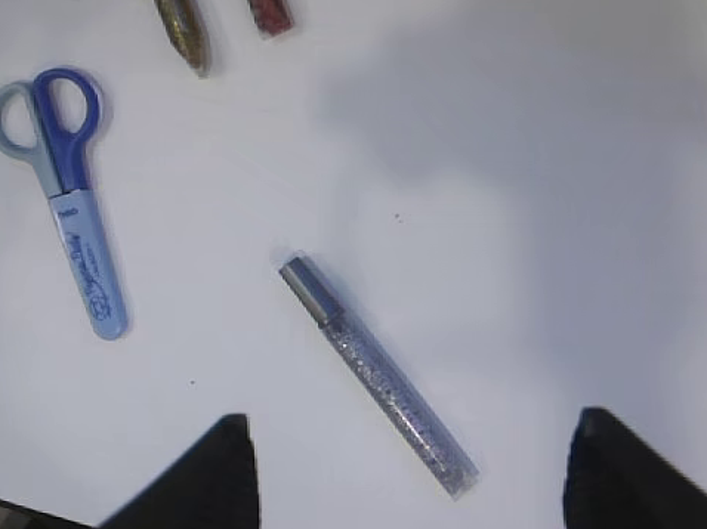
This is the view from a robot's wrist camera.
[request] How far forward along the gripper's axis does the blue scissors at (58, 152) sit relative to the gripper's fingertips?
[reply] About 8.9 inches.
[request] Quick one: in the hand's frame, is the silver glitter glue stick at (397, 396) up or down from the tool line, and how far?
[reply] Down 4.2 inches.
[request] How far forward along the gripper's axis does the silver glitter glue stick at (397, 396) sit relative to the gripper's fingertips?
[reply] About 6.7 inches.
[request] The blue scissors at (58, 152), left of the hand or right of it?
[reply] Left.
